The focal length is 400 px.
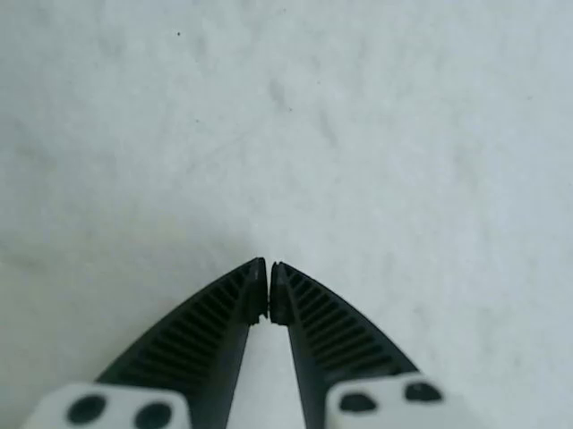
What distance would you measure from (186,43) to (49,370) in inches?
4.30

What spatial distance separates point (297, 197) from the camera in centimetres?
13.0

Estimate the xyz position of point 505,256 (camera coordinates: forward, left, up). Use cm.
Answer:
(13.5, -7.0, -1.4)

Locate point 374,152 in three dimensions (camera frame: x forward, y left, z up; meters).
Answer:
(0.133, -0.026, 0.021)

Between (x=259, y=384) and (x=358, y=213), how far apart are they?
0.205 feet

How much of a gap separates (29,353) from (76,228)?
40 millimetres

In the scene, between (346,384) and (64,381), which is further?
(64,381)

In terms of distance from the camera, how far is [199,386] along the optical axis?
0.080 m

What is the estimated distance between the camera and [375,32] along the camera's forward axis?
0.135m

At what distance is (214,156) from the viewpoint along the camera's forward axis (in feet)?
0.421

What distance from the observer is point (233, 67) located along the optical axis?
0.130 m

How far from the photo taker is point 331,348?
89 mm

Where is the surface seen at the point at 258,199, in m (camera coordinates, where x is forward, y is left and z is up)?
(0.129, 0.012, 0.005)

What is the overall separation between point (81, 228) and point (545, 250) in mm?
150

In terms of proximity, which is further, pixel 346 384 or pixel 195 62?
pixel 195 62

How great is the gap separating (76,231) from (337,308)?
8.3 cm

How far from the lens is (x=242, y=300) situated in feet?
0.336

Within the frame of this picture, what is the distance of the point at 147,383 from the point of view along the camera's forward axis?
0.261 feet

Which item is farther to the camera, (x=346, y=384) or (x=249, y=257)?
(x=249, y=257)

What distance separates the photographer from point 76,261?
12.3 centimetres

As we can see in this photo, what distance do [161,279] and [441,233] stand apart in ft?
0.299
